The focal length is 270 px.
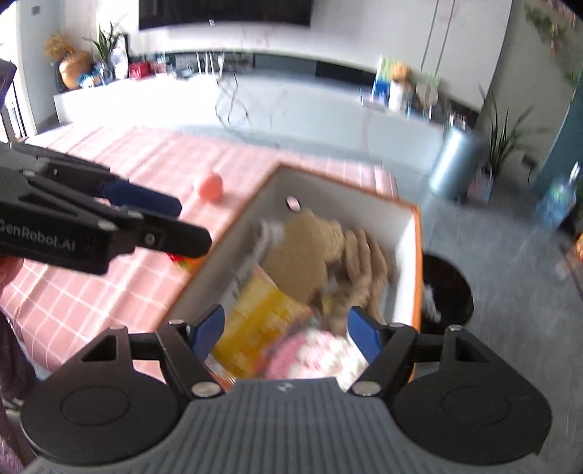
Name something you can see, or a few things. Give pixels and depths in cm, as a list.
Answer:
- black round bin (445,292): 66.1 cm
- yellow packet (262,325): 26.4 cm

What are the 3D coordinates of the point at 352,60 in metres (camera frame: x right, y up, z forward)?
(0.387, 1.115, 1.346)

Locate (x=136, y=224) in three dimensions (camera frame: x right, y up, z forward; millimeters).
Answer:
(-72, 10, 116)

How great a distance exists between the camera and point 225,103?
4.849ft

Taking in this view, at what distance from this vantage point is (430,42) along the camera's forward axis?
3.621 feet

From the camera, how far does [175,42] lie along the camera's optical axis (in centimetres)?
142.9

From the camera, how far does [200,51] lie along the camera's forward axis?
1.465 meters

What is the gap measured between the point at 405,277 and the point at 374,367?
0.275 metres

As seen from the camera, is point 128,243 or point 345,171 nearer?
point 128,243

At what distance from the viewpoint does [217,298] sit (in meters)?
0.303

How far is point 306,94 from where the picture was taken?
1354 mm

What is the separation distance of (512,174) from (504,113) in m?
0.507

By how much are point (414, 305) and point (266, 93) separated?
1.492 metres

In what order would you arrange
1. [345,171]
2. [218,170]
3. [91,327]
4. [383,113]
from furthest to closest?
[383,113]
[345,171]
[218,170]
[91,327]

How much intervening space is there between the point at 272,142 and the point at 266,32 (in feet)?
2.436

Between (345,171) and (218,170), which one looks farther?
(345,171)

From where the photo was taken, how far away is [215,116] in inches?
61.37

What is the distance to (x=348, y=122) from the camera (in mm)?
1414
